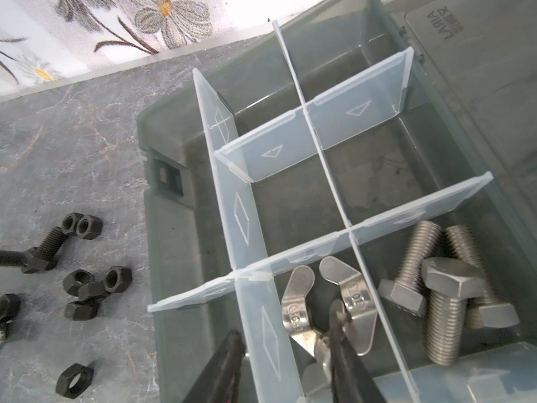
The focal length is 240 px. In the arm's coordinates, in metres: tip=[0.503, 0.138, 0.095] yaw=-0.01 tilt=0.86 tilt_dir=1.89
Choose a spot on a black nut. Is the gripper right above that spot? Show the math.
Black nut: pixel (68, 391)
Spot straight below the gripper: (313, 326)
Offset right in the image ≈ -0.204 m
Offset up in the image ≈ -0.050 m
Image right, in the arm's axes = (cos(yaw), sin(yaw)) = (cos(-0.01), sin(-0.01)) = (1.000, -0.010)
Image up, in the arm's axes = (-sin(yaw), cos(yaw)) = (0.010, 1.000)
Move = offset right × image right + offset up × image up = -0.204 × (1.000, -0.010) + (-0.050) × (0.010, 1.000) = (-0.204, -0.048) m
Goal = tip + move = (0.503, 0.138) + (-0.204, -0.048) = (0.299, 0.090) m
Distance to move = √((-0.204)² + (-0.048)²) = 0.210 m
Lined up (within 0.02 m)? 0.210 ≥ 0.02, so no
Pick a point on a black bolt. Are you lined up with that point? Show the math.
Black bolt: pixel (54, 241)
Spot straight below the gripper: (313, 326)
Offset right in the image ≈ -0.274 m
Offset up in the image ≈ 0.068 m
Image right, in the arm's axes = (cos(yaw), sin(yaw)) = (cos(-0.01), sin(-0.01)) = (1.000, -0.010)
Image up, in the arm's axes = (-sin(yaw), cos(yaw)) = (0.010, 1.000)
Move = offset right × image right + offset up × image up = -0.274 × (1.000, -0.010) + 0.068 × (0.010, 1.000) = (-0.273, 0.071) m
Goal = tip + move = (0.503, 0.138) + (-0.273, 0.071) = (0.230, 0.209) m
Distance to move = √((-0.273)² + 0.071²) = 0.282 m
Lined up (within 0.02 m)? 0.282 ≥ 0.02, so no
